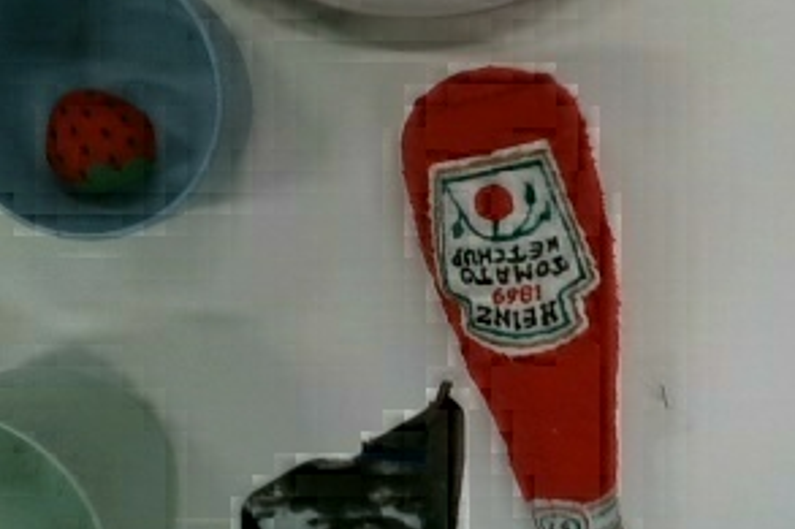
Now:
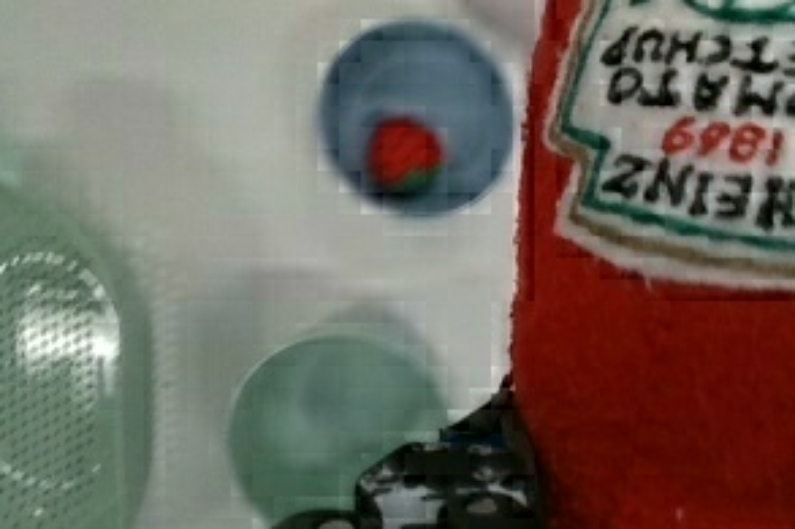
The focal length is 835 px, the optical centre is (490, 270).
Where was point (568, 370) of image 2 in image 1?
moved
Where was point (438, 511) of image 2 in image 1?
on the gripper
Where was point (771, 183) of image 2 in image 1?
moved
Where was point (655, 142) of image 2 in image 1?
moved
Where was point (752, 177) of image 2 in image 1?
moved
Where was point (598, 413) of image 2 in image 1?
moved
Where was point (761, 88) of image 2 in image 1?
moved
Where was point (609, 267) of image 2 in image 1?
moved
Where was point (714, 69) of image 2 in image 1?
moved
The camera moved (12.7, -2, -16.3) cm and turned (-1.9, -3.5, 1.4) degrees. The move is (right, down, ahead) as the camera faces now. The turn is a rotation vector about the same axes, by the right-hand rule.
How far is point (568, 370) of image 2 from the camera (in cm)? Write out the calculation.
In image 1: it moved, so can't triangulate
Depth ≈ 14.0 cm
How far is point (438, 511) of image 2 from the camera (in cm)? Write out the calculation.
In image 1: it moves with the camera, so can't triangulate
Depth ≈ 11.0 cm
